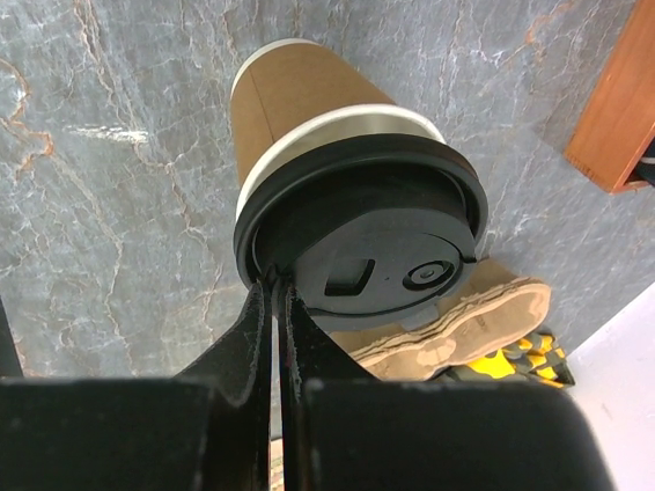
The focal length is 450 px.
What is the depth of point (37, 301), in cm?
30.2
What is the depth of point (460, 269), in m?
0.158
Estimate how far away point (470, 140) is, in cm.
30.3
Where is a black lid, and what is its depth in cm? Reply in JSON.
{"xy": [370, 219], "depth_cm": 13.0}
